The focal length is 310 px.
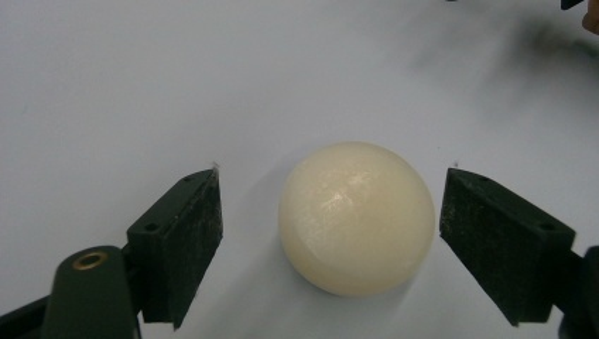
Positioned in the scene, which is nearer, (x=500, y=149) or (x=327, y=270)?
(x=327, y=270)

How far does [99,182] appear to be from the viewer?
16.4 centimetres

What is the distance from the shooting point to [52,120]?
0.605ft

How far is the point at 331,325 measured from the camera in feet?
0.43

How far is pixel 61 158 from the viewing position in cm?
17.1

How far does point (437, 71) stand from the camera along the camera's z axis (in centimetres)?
21.6

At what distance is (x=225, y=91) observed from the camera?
0.20 metres

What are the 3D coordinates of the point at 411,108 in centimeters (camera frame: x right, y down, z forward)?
(7.2, -4.0, 19.8)

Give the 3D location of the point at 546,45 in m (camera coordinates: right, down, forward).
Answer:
(0.190, -0.096, 0.235)

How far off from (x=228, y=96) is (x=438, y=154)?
0.14 metres

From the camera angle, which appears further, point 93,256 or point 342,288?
point 342,288

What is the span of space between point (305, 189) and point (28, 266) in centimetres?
13.4

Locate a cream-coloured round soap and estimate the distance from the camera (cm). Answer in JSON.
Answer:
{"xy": [358, 215], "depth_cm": 12.2}

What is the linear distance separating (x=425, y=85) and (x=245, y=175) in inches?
5.39

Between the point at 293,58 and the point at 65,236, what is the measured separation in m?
0.17

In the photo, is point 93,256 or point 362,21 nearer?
point 93,256

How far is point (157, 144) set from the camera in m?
0.18

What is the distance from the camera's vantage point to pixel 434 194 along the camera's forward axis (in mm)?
167
